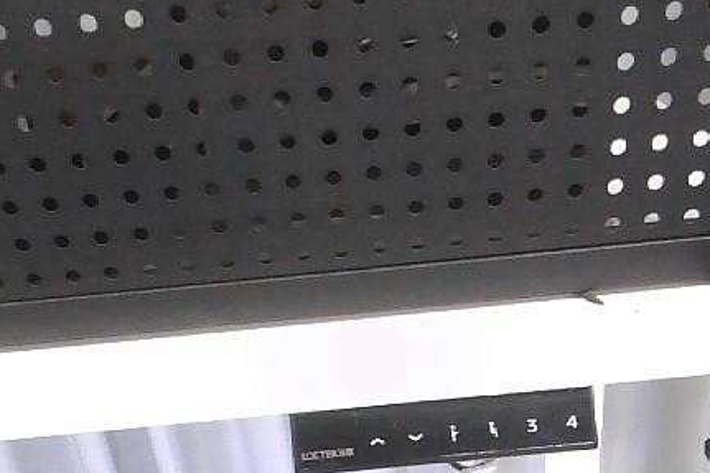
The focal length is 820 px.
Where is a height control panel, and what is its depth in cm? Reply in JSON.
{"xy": [443, 432], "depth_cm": 34.6}
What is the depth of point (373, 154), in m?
0.318
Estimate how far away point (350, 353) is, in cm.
34.6
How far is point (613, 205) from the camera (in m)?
0.331
